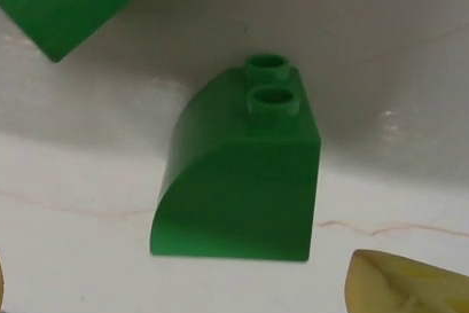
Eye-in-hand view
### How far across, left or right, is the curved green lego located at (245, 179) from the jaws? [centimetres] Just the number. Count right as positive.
1.2

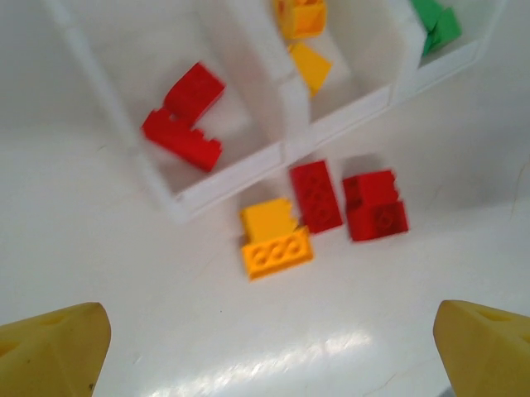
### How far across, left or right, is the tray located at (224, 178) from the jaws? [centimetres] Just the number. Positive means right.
-3.6

